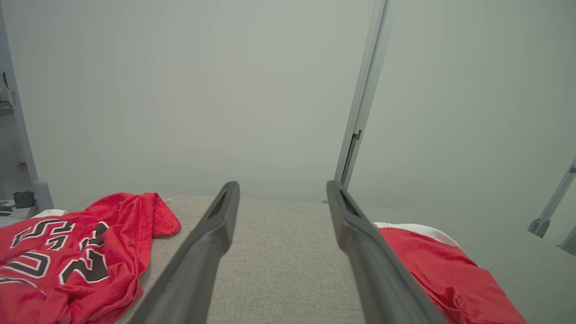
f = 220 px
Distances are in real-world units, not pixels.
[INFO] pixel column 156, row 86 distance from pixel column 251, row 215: 48.0 cm.
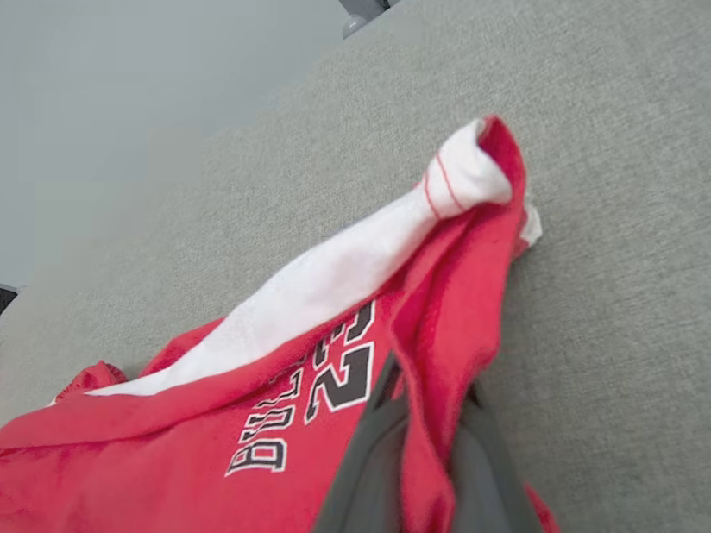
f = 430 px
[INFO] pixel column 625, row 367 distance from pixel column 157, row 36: 65.0 cm.
